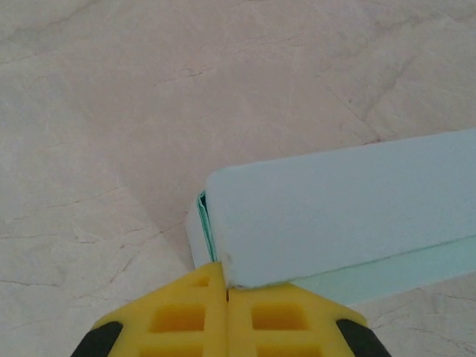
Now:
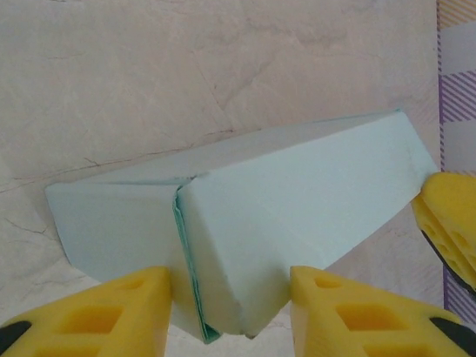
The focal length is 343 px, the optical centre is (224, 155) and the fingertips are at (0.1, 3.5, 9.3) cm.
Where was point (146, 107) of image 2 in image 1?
[282, 137]
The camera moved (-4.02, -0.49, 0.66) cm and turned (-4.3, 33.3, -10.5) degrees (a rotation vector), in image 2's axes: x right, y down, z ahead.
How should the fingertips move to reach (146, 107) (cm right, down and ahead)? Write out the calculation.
In image 1: (282, 137)
Lens distortion: small
Without the rotation = (282, 137) rotated by (4.3, -33.3, 10.5) degrees = (80, 100)
Shift in x = 80 − 146 = -66 px
Pixels from centre = 80 − 224 = -144 px
Depth = (focal length × move right − pixels from centre × move ahead) ÷ shift = (343 × (-4.02) − (-144) × 0.66) ÷ (-66) = (-1378.86 − (-95.04)) ÷ (-66) = -1283.82 ÷ (-66) = 19.5 cm
Right of the camera = (x − centre x) × depth ÷ focal length = (146 − 224) × 19.5 ÷ 343 = -4.4 cm
Down from the camera = (y − centre y) × depth ÷ focal length = (107 − 155) × 19.5 ÷ 343 = -2.7 cm
Offset = (right, down, depth) − fingertips = (-4.4, -2.7, 19.5) − (0.1, 3.5, 9.3) = (-4.5, -6.2, 10.2) cm
Would the fingertips close on that exact spot? no
